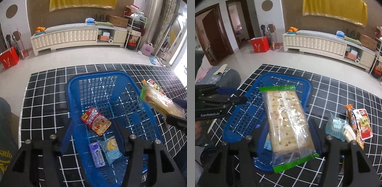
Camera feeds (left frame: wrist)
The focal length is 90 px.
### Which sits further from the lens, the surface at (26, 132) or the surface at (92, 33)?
It would be the surface at (92, 33).

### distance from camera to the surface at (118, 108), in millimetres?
301 mm.

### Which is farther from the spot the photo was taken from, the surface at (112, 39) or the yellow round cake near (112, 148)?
The surface at (112, 39) is further.

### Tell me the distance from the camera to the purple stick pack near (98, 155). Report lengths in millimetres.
Approximately 192 mm.

